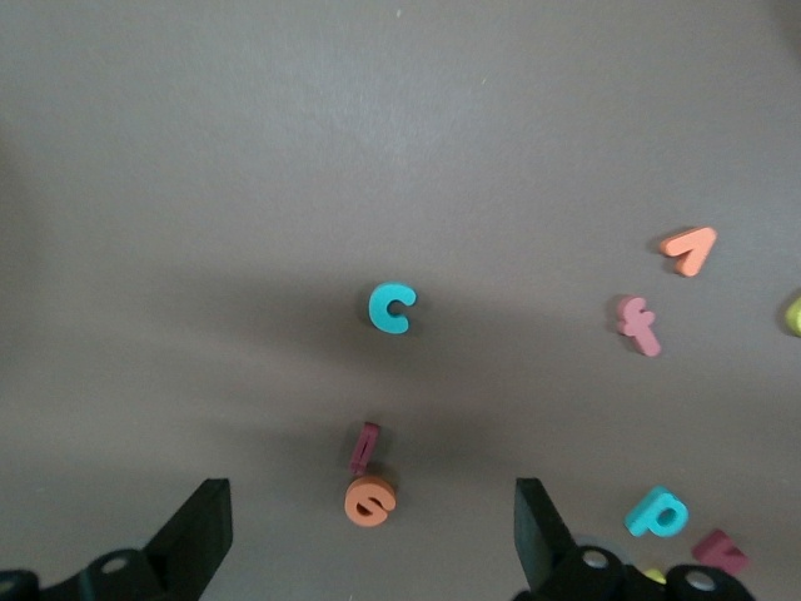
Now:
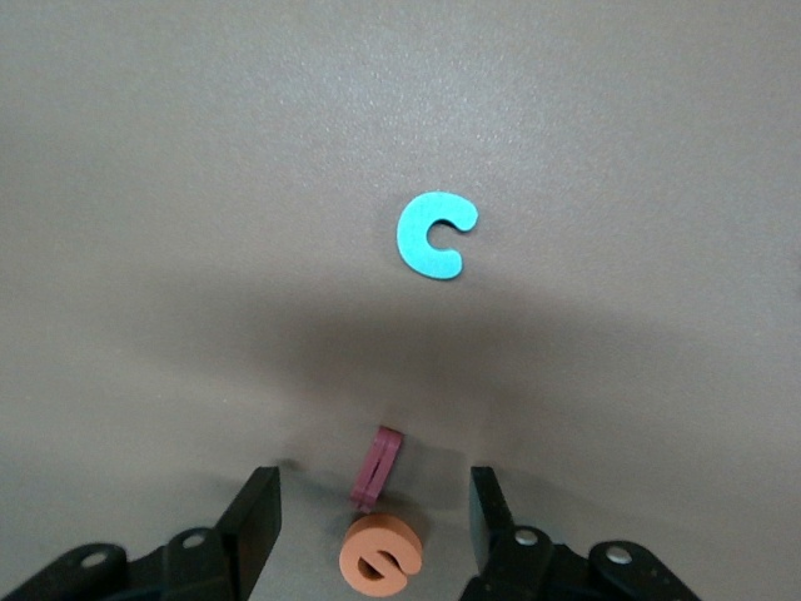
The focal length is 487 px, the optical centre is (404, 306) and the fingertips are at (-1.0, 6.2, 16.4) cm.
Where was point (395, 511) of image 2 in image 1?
[378, 473]
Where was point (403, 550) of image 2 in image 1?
[384, 496]
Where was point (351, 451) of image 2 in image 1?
[340, 421]
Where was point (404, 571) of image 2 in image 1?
[385, 509]
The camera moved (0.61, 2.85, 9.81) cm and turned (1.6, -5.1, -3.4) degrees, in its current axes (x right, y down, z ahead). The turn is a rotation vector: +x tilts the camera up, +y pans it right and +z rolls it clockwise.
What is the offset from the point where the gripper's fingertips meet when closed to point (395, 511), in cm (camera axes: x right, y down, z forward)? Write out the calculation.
Match in image 1: (378, 473)
Lens distortion: small
Corrected for the turn = (378, 473) rotated by (-1.6, 5.1, 3.4) degrees = (411, 487)
Shift in y = 487 - 511 = -24 px
Pixels from centre = 487 - 306 = 181 px
Depth = (focal length * move down - pixels from centre * move ahead) / shift = (487 * 2.85 - 181 * 9.81) / (-24) = (1387.95 - 1775.61) / (-24) = -387.66 / (-24) = 16.2 cm
Right of the camera = (x - centre x) * depth / focal length = (395 - 404) * 16.2 / 487 = -0.3 cm
Down from the camera = (y - centre y) * depth / focal length = (511 - 306) * 16.2 / 487 = 6.8 cm
From the fingertips = (right, down, depth) - fingertips = (-0.3, 6.8, 16.2) - (-1.0, 6.2, 16.4) = (0.7, 0.6, -0.2) cm
Would the fingertips close on that exact spot? yes
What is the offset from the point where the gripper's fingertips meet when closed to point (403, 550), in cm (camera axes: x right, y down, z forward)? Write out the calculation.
Match in image 1: (384, 496)
Lens distortion: small
Corrected for the turn = (384, 496) rotated by (-1.6, 5.1, 3.4) degrees = (416, 511)
Shift in y = 511 - 550 = -39 px
Pixels from centre = 511 - 306 = 205 px
Depth = (focal length * move down - pixels from centre * move ahead) / shift = (487 * 2.85 - 205 * 9.81) / (-39) = (1387.95 - 2011.05) / (-39) = -623.1 / (-39) = 16.0 cm
Right of the camera = (x - centre x) * depth / focal length = (403 - 404) * 16.0 / 487 = 0.0 cm
Down from the camera = (y - centre y) * depth / focal length = (550 - 306) * 16.0 / 487 = 8.0 cm
From the fingertips = (right, down, depth) - fingertips = (0.0, 8.0, 16.0) - (-1.0, 6.2, 16.4) = (1.0, 1.8, -0.4) cm
Would the fingertips close on that exact spot? maybe
